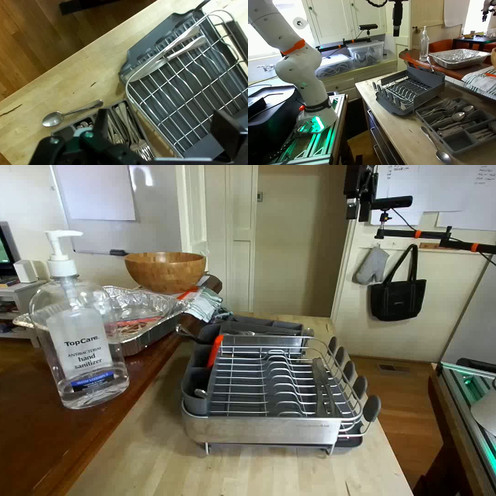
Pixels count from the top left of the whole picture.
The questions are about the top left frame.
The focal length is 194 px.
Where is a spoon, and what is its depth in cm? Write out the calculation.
Location: (73, 112)
Endpoints: (41, 124), (100, 99)
Apparent size = sqrt((100 - 41)^2 + (124 - 99)^2) = 64 px
Actual size: about 20.0 cm
Distance from the camera = focal length * actual size / apparent size = 194 * 20.0 / 64 = 60.6 cm
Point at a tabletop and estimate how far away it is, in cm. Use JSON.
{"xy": [67, 84], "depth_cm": 59.1}
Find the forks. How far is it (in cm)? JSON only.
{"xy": [142, 148], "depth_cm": 60.6}
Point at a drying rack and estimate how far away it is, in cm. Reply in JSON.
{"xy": [189, 105], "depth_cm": 58.9}
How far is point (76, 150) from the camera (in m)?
0.111
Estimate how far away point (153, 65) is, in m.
0.529
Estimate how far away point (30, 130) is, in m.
0.620
